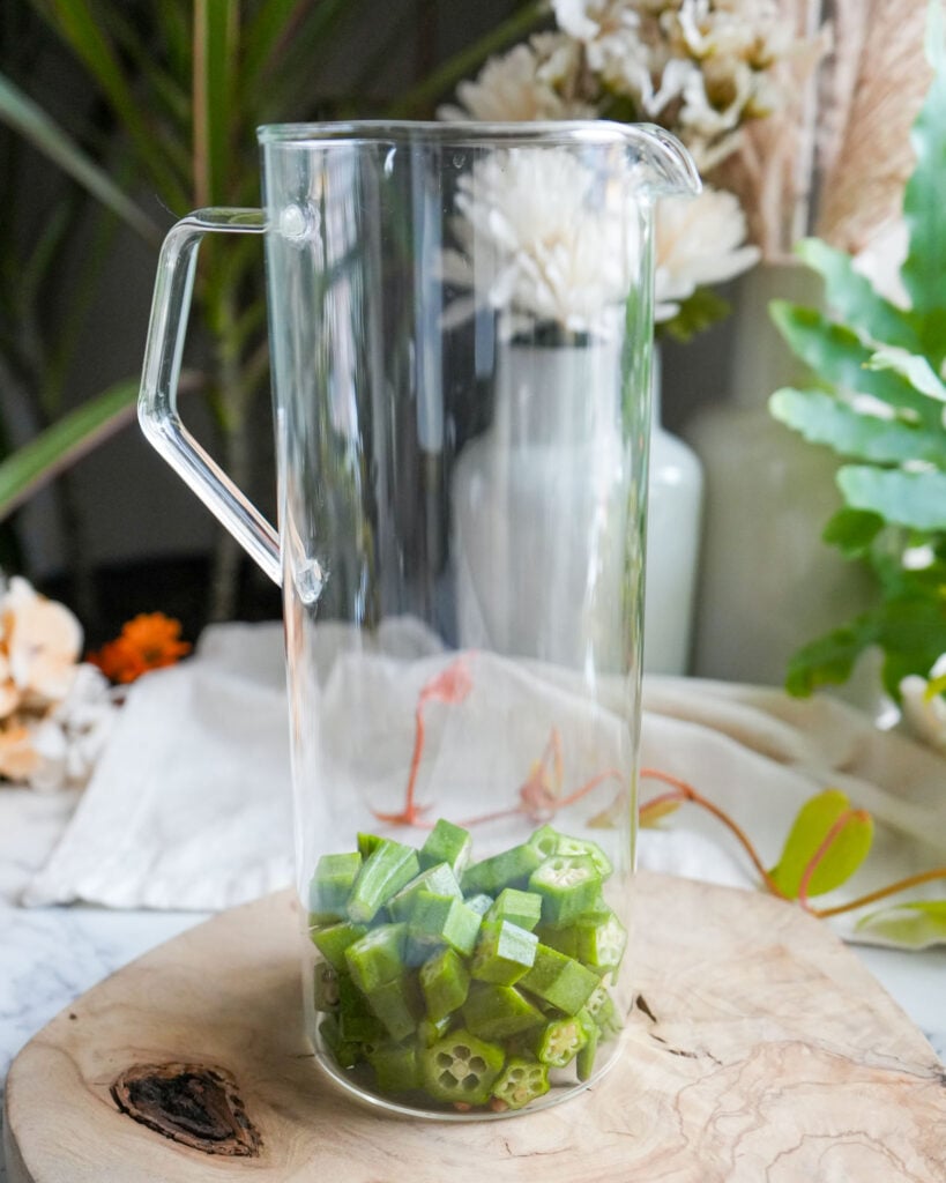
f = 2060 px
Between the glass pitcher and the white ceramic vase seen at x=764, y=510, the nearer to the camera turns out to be the glass pitcher.
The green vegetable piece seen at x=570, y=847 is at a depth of 54.2 cm.
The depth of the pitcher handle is 54.1 cm.
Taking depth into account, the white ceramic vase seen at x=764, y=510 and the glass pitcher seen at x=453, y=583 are 28.2 cm apart.
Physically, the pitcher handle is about 9.6 cm in length.
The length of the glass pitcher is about 25.5 cm.
